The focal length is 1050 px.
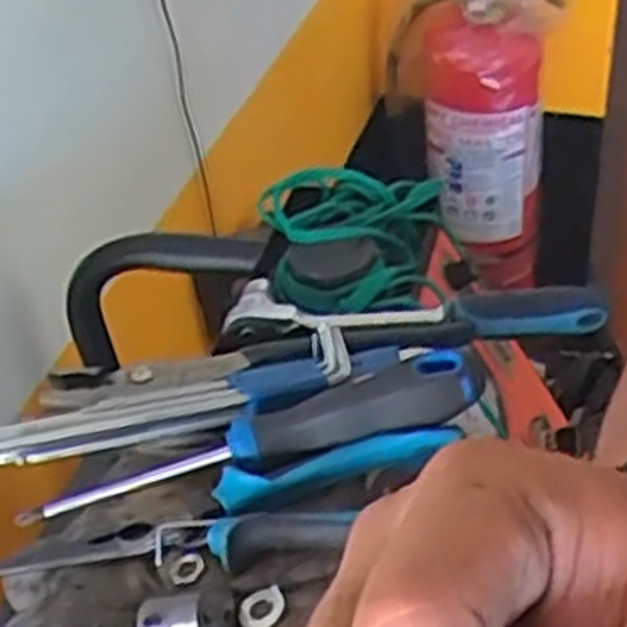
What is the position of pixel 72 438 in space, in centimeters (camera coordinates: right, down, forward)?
(-10.3, 5.4, 45.7)

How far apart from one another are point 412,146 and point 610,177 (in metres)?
0.289

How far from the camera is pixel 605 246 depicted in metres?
1.497

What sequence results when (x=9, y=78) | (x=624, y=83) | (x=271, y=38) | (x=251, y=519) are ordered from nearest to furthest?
1. (x=251, y=519)
2. (x=9, y=78)
3. (x=271, y=38)
4. (x=624, y=83)

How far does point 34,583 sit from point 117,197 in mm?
792

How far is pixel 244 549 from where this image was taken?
40.9cm

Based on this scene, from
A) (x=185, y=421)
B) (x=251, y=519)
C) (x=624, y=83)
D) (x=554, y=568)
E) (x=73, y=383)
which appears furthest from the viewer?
(x=624, y=83)

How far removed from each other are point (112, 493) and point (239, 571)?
0.252 ft

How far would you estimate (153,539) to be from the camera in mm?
419

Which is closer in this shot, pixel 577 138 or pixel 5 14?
pixel 5 14

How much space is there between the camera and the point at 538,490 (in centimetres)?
19.2

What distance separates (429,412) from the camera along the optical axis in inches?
17.11

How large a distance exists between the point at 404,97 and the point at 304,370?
917 millimetres

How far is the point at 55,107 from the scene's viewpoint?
95.1 centimetres

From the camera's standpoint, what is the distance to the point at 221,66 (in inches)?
41.49

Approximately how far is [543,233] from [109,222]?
0.599 metres

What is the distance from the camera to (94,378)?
504mm

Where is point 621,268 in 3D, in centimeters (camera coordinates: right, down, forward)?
(44.5, -6.6, 150.1)

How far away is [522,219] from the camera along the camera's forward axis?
4.600 feet

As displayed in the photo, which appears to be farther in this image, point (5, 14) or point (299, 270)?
point (5, 14)

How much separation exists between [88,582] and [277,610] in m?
0.080

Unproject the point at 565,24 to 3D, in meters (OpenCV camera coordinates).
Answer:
(0.292, -0.335, 1.222)
